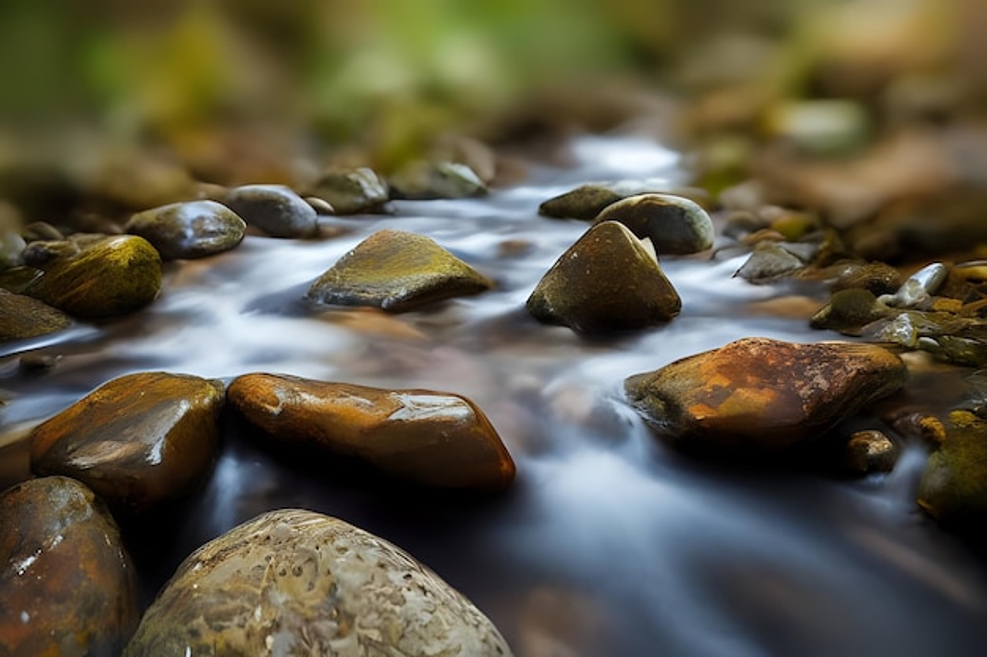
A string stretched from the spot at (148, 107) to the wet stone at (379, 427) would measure 0.319 meters.
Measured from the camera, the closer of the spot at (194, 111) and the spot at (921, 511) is the spot at (194, 111).
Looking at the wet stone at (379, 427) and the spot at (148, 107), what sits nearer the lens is the spot at (148, 107).
